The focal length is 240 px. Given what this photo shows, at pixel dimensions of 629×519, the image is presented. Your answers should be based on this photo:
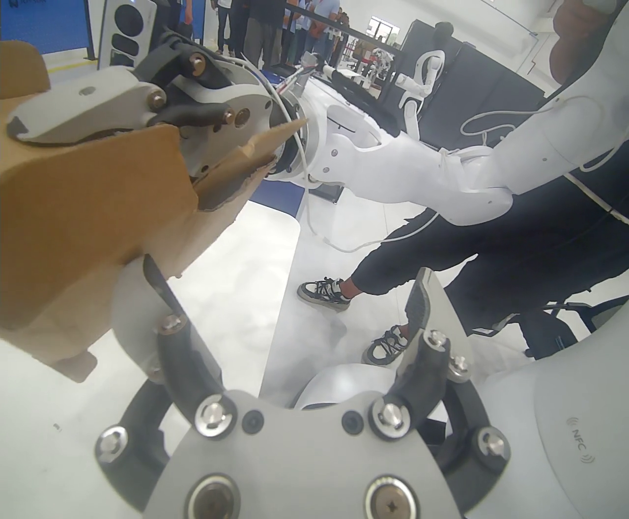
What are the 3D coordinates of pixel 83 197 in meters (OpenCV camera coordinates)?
(-0.067, -0.018, 0.067)

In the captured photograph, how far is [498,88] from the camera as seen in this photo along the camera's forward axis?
3.261m

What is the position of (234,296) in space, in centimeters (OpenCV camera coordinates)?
(-12.6, 6.6, 41.2)

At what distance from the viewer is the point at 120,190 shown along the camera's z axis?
7.7 cm

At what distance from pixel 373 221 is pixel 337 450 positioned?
212.0cm

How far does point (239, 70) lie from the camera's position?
12.8cm

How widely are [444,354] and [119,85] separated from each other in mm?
156

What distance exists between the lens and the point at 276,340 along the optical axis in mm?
1101

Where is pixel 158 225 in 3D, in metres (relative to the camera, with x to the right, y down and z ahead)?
(-0.064, -0.015, 0.100)

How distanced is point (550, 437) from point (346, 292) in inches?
39.41

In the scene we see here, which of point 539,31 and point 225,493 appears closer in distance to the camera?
point 225,493

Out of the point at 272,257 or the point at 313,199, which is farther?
the point at 313,199

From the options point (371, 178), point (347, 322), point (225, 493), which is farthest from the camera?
point (347, 322)

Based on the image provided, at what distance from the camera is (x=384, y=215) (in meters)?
2.186

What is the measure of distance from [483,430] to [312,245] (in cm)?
154.2

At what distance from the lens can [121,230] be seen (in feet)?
0.275

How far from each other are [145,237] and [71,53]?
4.398 metres

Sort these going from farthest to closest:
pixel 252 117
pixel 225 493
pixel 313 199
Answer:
pixel 313 199 → pixel 252 117 → pixel 225 493

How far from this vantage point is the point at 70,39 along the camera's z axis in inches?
89.58

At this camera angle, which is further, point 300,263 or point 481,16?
point 481,16

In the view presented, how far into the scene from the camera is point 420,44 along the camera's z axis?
2.668 m

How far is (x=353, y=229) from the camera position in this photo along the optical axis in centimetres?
188.0

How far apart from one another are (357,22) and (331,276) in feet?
19.838
